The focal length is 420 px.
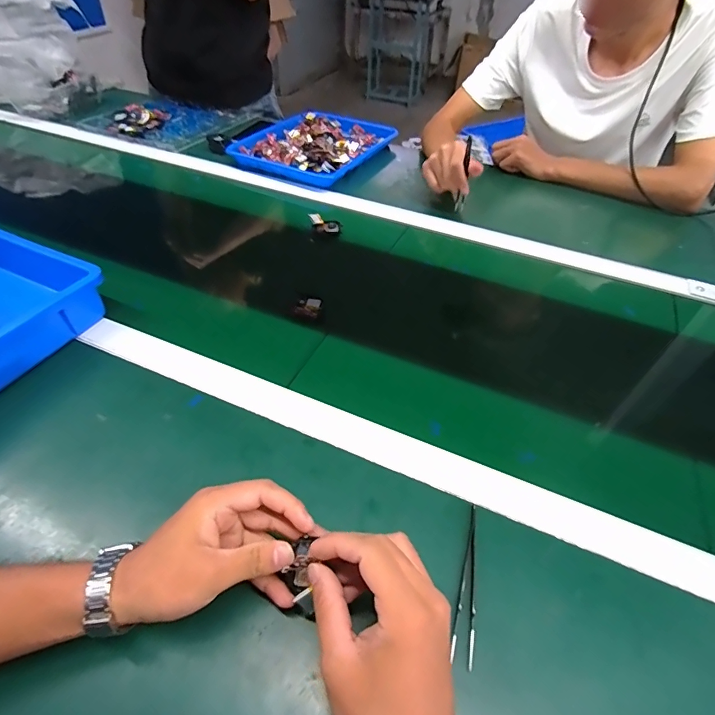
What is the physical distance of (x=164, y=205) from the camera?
1089 millimetres

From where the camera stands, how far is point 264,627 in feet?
0.99

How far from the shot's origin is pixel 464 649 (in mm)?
297

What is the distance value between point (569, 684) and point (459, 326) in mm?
827

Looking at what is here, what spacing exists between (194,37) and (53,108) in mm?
357

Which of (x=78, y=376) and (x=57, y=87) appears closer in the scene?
(x=78, y=376)

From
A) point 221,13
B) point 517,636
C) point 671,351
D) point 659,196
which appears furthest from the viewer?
point 221,13

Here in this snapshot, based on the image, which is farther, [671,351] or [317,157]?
[317,157]

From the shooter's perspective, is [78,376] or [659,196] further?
[659,196]

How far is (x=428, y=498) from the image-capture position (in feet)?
1.23

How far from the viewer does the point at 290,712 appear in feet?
0.89

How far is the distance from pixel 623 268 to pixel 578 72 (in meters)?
0.41

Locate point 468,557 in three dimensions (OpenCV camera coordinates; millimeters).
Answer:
(88, 159, 335)

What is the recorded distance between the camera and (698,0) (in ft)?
2.21

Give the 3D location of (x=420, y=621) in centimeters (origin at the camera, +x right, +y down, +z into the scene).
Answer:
(3.4, 14.1, 22.5)

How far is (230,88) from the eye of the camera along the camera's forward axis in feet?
3.32

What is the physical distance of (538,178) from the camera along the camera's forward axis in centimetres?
82.0

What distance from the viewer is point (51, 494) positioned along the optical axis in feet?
1.19

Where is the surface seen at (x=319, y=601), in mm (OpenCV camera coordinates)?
(-23, 148, 255)

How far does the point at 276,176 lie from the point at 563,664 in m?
0.80

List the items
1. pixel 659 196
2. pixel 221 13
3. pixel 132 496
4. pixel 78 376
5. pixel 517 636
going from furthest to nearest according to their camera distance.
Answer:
1. pixel 221 13
2. pixel 659 196
3. pixel 78 376
4. pixel 132 496
5. pixel 517 636

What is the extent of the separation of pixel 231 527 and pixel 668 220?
2.913 ft

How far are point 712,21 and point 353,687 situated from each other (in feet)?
3.33
